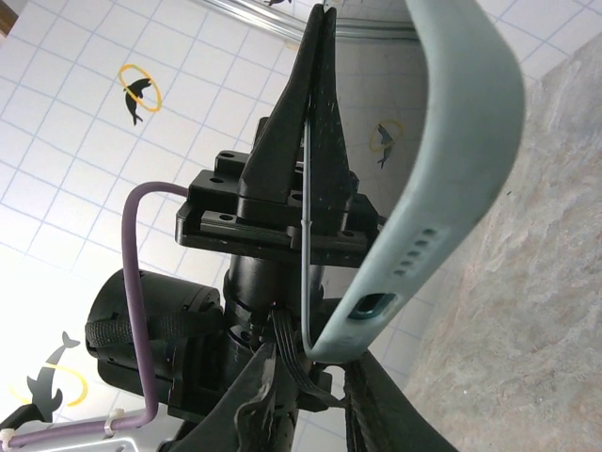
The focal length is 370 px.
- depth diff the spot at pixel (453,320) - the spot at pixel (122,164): -15.6 centimetres
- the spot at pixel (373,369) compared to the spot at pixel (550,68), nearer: the spot at pixel (373,369)
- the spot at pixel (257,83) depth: 72.9 centimetres
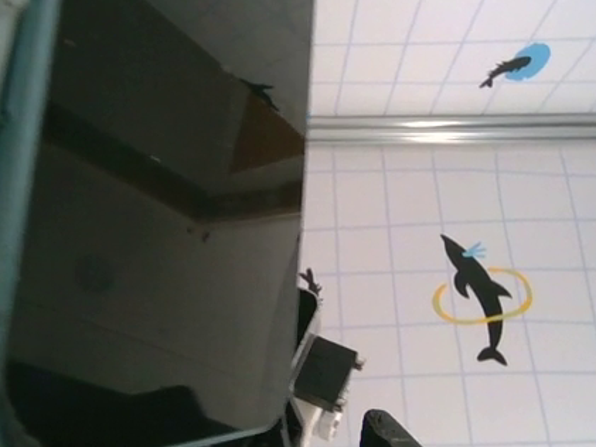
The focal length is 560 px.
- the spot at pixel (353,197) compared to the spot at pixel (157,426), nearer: the spot at pixel (157,426)
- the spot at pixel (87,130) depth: 5.9 centimetres
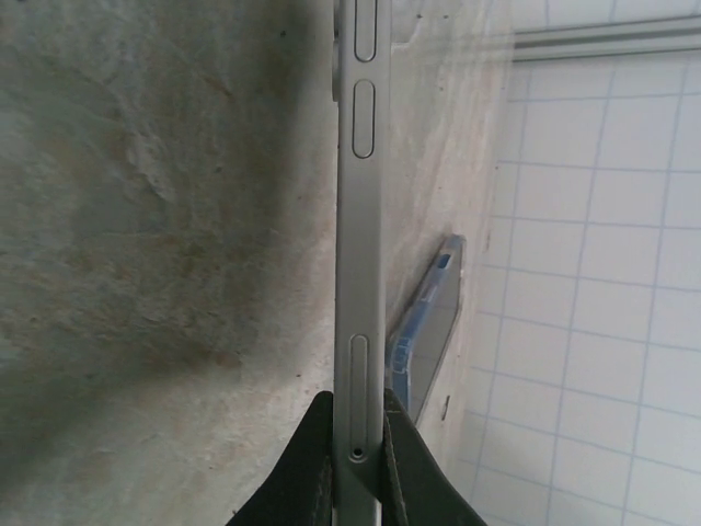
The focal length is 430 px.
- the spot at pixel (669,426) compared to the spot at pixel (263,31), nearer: the spot at pixel (263,31)
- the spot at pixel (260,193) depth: 11.4 centimetres
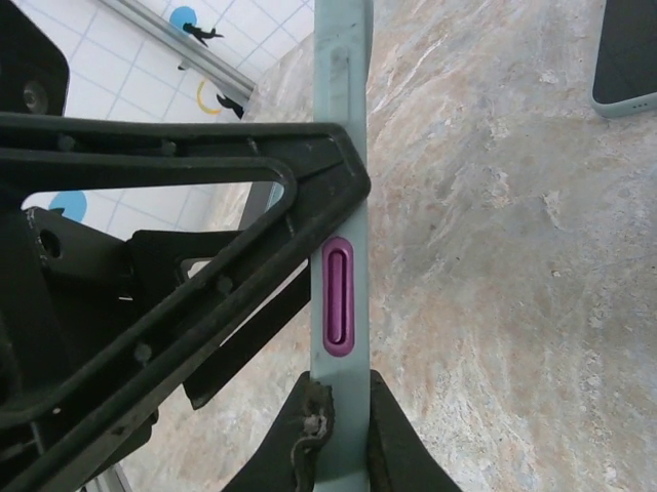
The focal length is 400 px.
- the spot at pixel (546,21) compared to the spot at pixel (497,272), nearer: the spot at pixel (497,272)
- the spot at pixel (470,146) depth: 27.7 centimetres
